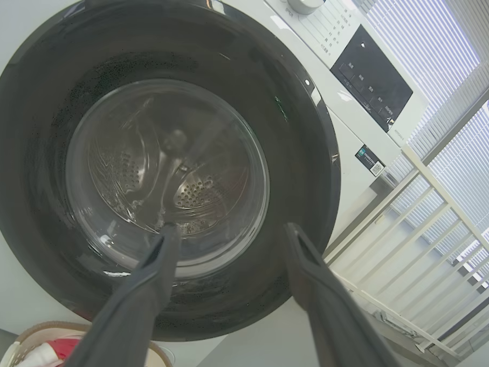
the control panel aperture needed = 8.4 cm
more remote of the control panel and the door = The control panel
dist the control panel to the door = 54.7 cm
